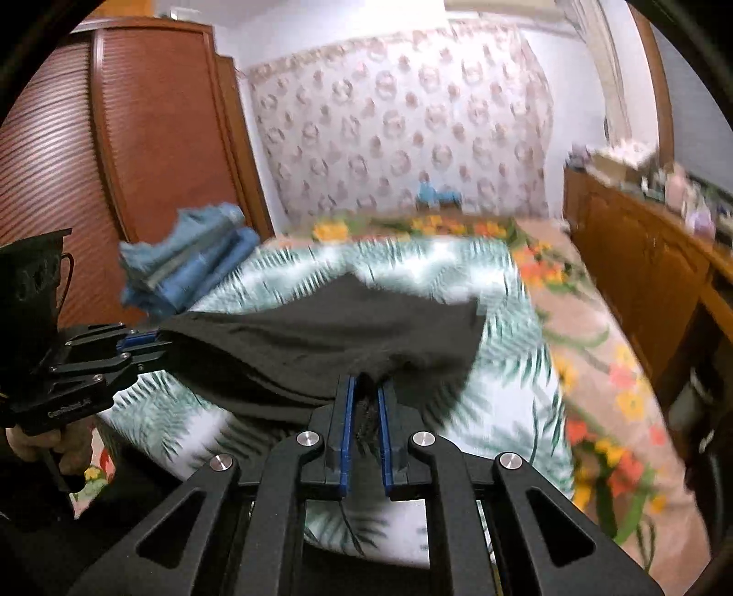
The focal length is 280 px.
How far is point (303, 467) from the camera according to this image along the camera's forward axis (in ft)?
0.23

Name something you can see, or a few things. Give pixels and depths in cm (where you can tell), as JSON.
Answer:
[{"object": "wooden wardrobe", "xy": [115, 161]}, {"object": "pants", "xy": [321, 335]}, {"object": "floral blanket", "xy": [596, 390], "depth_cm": 42.2}]

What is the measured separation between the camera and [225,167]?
1.11m

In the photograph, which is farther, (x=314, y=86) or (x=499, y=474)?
(x=314, y=86)

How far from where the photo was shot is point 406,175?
1857 mm

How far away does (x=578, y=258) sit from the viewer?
852 millimetres

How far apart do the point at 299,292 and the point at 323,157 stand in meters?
1.91

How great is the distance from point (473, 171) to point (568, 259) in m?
1.14

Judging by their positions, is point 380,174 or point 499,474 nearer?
point 499,474

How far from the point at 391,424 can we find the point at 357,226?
1384 millimetres

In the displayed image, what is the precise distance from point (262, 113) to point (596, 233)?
247.5 centimetres

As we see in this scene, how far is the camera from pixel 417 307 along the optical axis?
290 mm

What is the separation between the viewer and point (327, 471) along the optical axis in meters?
0.07

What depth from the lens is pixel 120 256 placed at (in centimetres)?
33.9

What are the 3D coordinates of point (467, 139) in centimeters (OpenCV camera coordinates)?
(69.5, -118.2, 157.6)

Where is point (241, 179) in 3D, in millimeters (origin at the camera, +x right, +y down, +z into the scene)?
(-610, -678, 1223)

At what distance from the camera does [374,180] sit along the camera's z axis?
1.93 meters

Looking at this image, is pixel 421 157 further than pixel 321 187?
No
